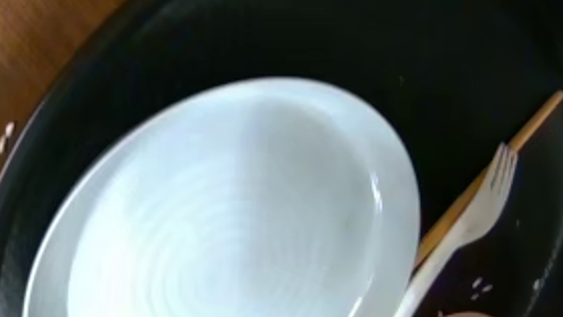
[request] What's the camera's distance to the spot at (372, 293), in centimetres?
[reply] It's roughly 32.6 cm from the lens.
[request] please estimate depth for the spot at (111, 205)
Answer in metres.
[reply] Roughly 0.249 m.
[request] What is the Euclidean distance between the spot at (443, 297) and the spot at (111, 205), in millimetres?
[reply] They're about 209 mm apart.
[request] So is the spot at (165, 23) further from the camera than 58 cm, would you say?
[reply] no
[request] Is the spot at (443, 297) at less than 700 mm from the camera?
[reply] yes
